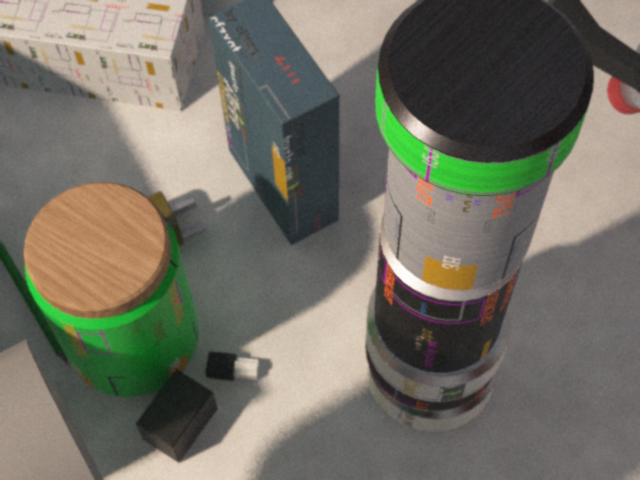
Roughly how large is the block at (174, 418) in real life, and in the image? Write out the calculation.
Physical span ≈ 4.9 cm
Edges: (154, 446), (199, 384)
Apparent span = √((199 − 154)² + (446 − 384)²) = 77 px
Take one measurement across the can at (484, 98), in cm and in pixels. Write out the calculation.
Physical span ≈ 8.3 cm
Edges: (376, 98), (590, 98)
Apparent span = 590 − 376 = 214 px
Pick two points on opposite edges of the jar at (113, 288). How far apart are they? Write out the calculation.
Physical span ≈ 8.5 cm
Edges: (48, 322), (180, 255)
Apparent span = √((180 − 48)² + (322 − 255)²) = 148 px
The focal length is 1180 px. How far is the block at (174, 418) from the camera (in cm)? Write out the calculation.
Distance from the camera = focal length × physical span / apparent span = 1180 × 4.9 / 77 = 75.1 cm
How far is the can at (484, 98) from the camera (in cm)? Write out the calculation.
Distance from the camera = focal length × physical span / apparent span = 1180 × 8.3 / 214 = 45.8 cm
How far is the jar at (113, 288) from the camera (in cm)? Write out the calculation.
Distance from the camera = focal length × physical span / apparent span = 1180 × 8.5 / 148 = 67.8 cm
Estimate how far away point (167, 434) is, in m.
0.73
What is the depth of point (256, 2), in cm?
72.9
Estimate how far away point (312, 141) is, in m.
0.72
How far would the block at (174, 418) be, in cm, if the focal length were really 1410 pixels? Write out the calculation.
Distance from the camera = focal length × physical span / apparent span = 1410 × 4.9 / 77 = 89.7 cm
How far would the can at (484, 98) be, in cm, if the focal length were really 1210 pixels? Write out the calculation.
Distance from the camera = focal length × physical span / apparent span = 1210 × 8.3 / 214 = 46.9 cm
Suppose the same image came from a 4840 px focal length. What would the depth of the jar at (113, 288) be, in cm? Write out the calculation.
Distance from the camera = focal length × physical span / apparent span = 4840 × 8.5 / 148 = 278.0 cm
